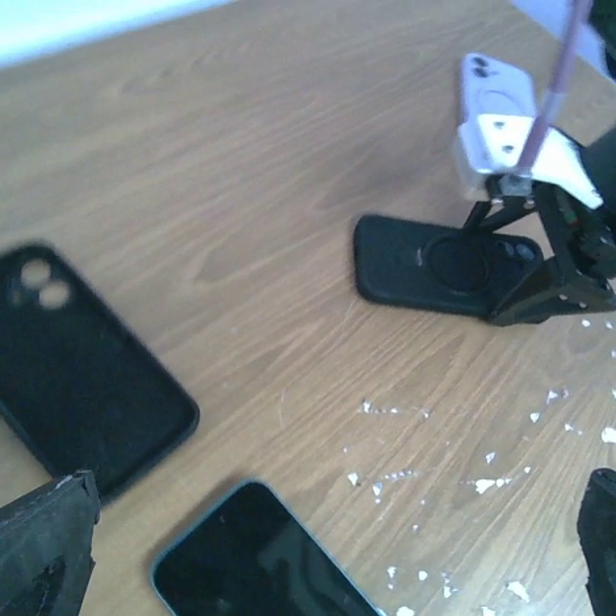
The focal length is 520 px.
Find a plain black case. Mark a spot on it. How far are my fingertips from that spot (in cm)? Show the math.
Where the fingertips would meet: pixel (335, 505), depth ≈ 9.5 cm
Plain black case: pixel (58, 368), depth ≈ 27.5 cm
Forward = object depth - fingertip depth = 27.5 - 9.5 = 18.0 cm
Right of the fingertips ≈ -14.8 cm
Down from the fingertips ≈ -0.9 cm
Total distance = sqrt(forward^2 + right^2 + down^2) = sqrt(18.0^2 + (-14.8)^2 + (-0.9)^2) = 23.3 cm
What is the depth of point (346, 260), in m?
0.370
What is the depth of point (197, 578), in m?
0.243
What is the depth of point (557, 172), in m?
0.288
